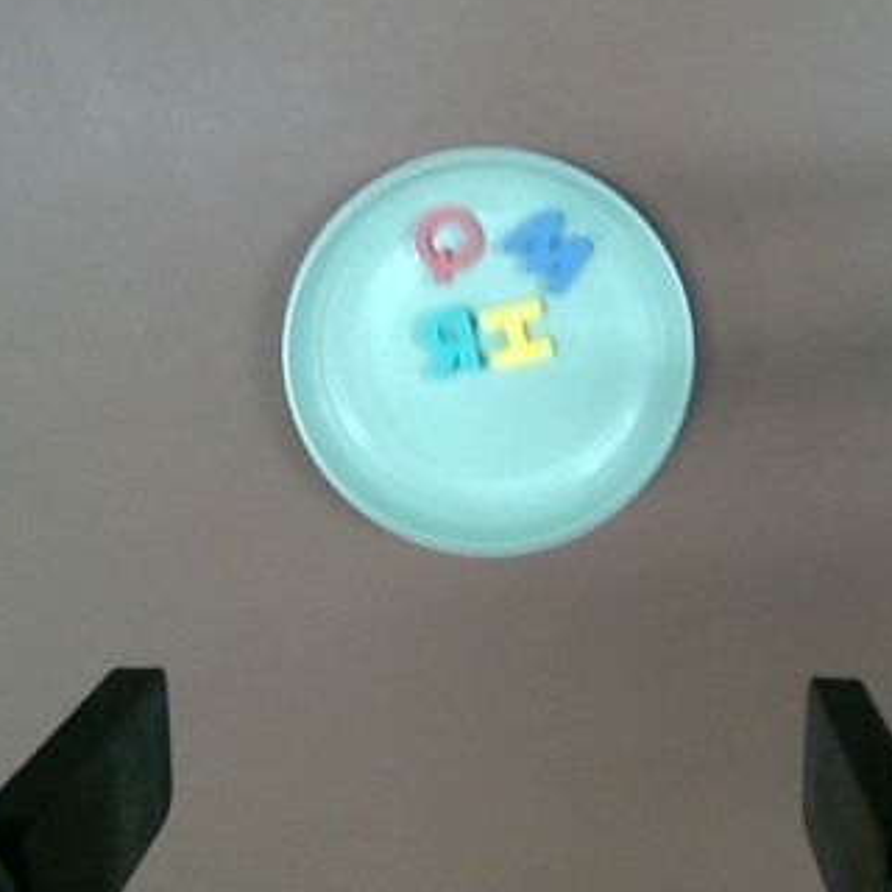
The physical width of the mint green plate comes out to 7.8 inches.
